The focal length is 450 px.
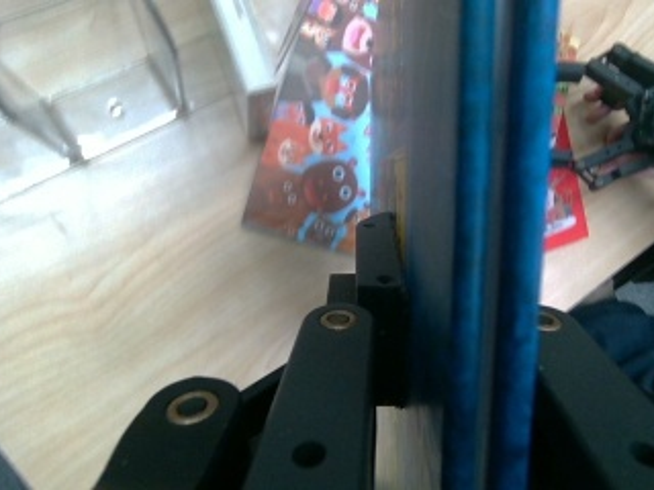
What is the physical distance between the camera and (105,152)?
0.330 metres

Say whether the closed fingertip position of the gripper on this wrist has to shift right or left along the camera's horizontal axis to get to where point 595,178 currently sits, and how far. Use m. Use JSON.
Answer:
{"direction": "right", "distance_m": 0.214}

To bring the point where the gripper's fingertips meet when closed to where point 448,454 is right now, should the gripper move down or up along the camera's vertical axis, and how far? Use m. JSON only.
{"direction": "down", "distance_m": 0.025}

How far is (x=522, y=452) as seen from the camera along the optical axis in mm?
53

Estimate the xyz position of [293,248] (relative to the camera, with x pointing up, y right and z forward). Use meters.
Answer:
(-0.003, -0.026, 0.366)

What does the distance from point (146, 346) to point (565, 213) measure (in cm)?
39.4

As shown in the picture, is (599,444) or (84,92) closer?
(599,444)

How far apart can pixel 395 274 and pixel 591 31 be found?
1.625ft

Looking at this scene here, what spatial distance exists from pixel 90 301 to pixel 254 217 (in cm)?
12.9

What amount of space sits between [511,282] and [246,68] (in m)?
0.205

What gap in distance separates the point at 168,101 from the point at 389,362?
1.019ft

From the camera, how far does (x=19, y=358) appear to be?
320 millimetres

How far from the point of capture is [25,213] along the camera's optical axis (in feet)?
1.046

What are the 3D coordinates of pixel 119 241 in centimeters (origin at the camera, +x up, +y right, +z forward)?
(0.2, -14.8, 33.4)

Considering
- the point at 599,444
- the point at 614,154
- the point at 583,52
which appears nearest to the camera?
the point at 599,444

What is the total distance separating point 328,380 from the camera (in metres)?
0.063

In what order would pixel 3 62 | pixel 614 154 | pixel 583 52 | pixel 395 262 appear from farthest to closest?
pixel 583 52, pixel 614 154, pixel 3 62, pixel 395 262

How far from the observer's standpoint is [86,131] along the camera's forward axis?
1.072 feet

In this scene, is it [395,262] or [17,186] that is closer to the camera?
[395,262]

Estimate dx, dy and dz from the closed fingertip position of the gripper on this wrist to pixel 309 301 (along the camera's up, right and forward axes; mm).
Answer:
(-45, -34, 260)

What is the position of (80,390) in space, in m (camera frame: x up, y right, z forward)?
(-0.104, -0.173, 0.330)

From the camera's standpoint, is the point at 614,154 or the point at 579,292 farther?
the point at 579,292

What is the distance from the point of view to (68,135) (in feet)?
1.063

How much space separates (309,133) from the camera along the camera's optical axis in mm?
346

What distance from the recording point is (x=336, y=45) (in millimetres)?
350

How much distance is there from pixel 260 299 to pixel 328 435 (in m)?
0.312

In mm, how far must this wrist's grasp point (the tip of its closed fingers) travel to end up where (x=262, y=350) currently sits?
274
